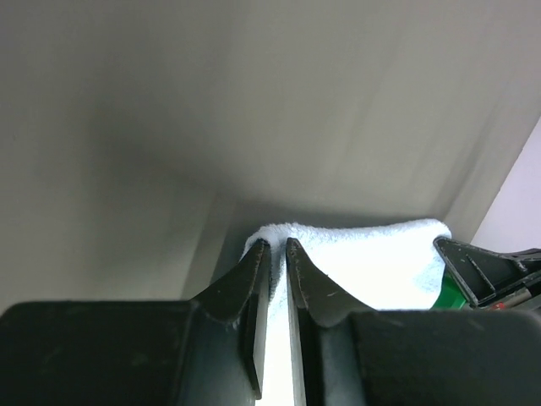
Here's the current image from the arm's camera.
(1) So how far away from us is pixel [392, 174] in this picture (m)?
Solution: 0.261 m.
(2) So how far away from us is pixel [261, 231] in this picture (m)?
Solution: 0.172 m.
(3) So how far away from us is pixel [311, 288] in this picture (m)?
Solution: 0.089 m.
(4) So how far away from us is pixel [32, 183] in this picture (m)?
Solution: 0.094 m.
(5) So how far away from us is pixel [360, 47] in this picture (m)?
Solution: 0.167 m.
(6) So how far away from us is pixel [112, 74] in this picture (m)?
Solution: 0.096 m.
